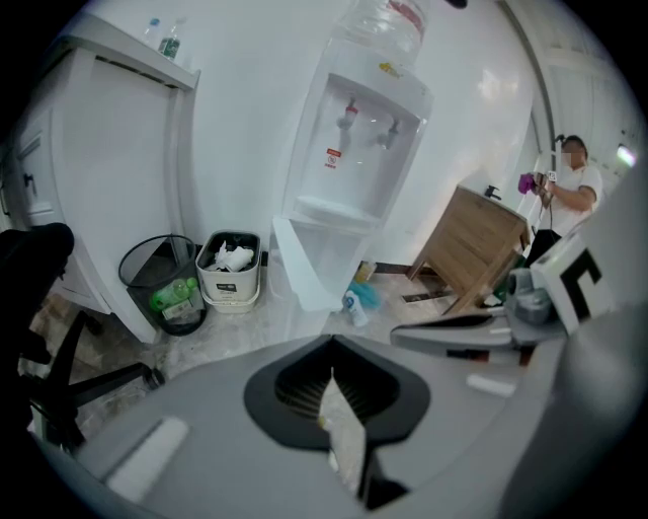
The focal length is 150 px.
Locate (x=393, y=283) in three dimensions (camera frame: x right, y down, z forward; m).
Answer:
(0.447, 0.159, 0.959)

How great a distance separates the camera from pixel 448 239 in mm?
806

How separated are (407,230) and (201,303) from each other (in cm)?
106.0

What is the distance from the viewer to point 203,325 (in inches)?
16.93

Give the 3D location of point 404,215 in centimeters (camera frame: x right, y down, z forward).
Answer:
(43.2, -24.2, 77.1)

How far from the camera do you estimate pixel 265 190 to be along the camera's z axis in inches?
20.81

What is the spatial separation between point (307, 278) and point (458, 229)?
39.21 inches

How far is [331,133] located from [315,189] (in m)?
0.136

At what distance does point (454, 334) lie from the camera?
0.080 m

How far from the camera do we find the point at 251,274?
438 millimetres

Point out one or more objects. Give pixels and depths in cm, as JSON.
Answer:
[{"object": "door", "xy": [299, 269], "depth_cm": 22.7}, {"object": "dispenser", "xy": [359, 143], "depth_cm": 31.0}]

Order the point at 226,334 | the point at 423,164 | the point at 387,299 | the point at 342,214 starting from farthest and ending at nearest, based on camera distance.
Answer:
1. the point at 387,299
2. the point at 423,164
3. the point at 226,334
4. the point at 342,214

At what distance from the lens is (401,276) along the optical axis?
1.054 m

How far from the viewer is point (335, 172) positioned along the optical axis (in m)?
0.343

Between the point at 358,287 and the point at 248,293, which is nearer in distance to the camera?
the point at 248,293

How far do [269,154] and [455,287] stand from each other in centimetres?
113.7

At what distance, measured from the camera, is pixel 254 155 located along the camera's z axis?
1.457 feet

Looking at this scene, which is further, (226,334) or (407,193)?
(407,193)
